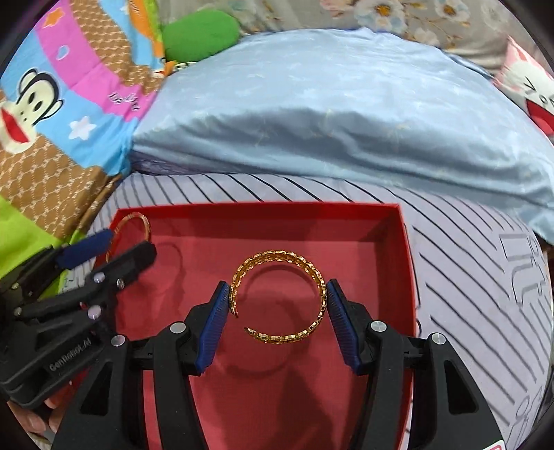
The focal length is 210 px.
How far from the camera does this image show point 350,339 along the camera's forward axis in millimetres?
73

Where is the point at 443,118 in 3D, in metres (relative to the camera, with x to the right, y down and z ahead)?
(0.227, -0.158, 0.198)

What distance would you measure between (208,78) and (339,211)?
46.1 cm

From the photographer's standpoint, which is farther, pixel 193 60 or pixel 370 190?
pixel 193 60

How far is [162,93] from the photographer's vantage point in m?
0.398

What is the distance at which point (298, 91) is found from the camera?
0.846 ft

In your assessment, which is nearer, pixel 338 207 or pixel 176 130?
pixel 338 207

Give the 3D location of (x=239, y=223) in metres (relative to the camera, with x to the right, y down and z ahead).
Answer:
(-0.030, -0.008, 0.162)

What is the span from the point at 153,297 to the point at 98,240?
0.239ft

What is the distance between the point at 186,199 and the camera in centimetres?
22.6

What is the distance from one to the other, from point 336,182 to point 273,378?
0.180 meters

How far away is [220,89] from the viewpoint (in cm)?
31.4

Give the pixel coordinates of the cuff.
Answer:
(313, 273)

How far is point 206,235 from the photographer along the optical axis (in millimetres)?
184

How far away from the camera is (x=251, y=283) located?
0.162m

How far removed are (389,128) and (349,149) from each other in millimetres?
61

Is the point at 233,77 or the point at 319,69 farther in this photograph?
the point at 233,77

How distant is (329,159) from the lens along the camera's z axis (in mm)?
274
